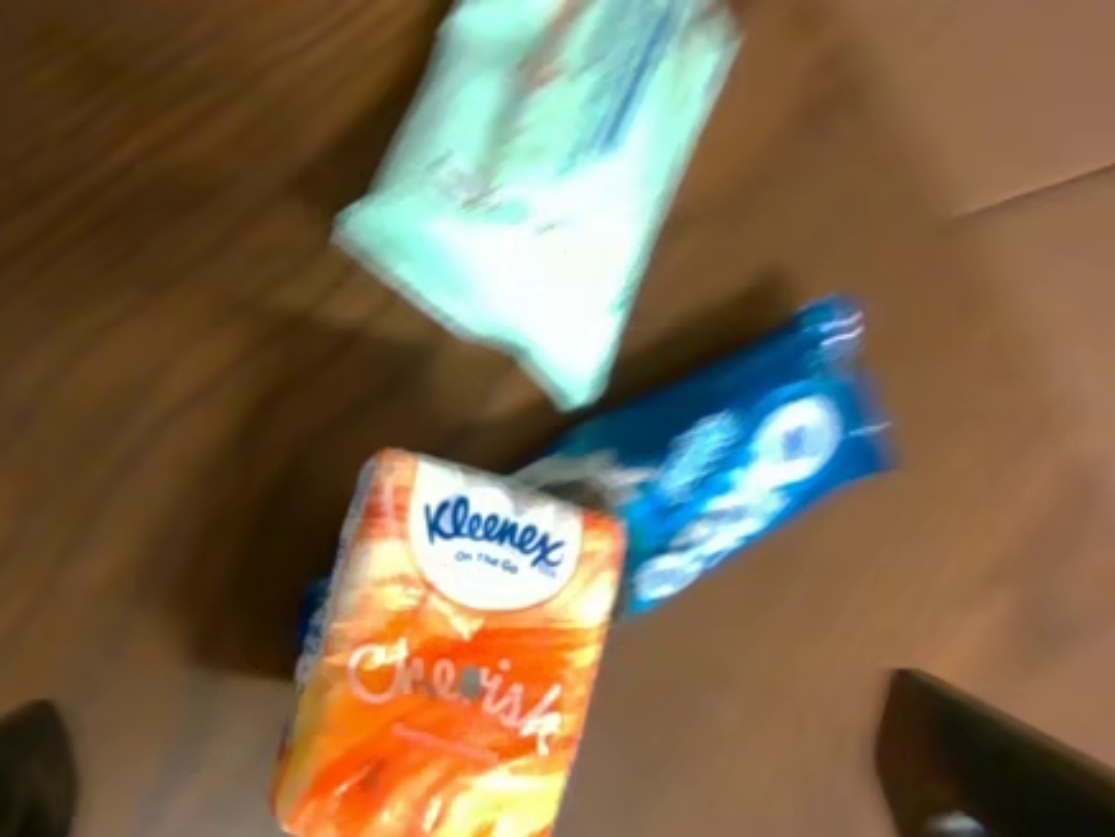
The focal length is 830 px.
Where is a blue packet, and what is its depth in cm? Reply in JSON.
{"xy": [713, 458], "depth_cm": 23.6}
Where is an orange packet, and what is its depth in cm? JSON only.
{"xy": [452, 639], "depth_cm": 14.7}
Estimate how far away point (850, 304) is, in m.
0.290
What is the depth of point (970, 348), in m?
0.317
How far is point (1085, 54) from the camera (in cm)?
25.6
